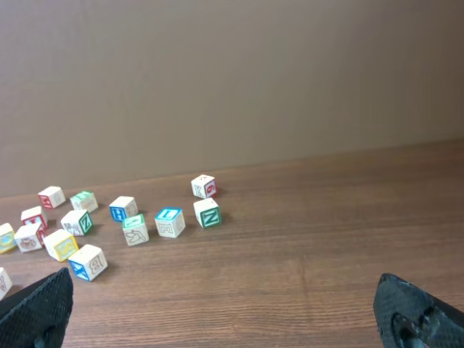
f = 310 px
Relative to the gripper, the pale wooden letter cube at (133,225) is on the left.
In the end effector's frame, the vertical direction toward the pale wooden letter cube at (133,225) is down.
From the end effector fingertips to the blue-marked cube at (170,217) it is 35.5 cm.
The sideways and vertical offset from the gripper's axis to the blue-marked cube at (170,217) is 7.7 cm to the left and 16.8 cm down.
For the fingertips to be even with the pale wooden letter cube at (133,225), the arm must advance 29.6 cm.
